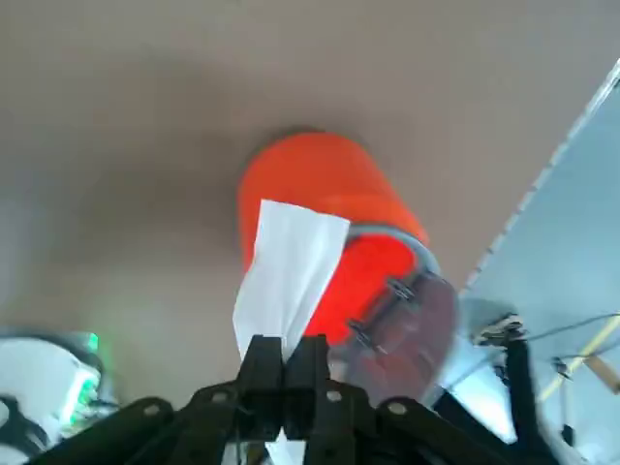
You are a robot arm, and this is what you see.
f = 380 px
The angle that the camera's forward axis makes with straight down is 34°.
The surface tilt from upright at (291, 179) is 3°.
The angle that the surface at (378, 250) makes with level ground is 58°.
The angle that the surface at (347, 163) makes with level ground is 87°.
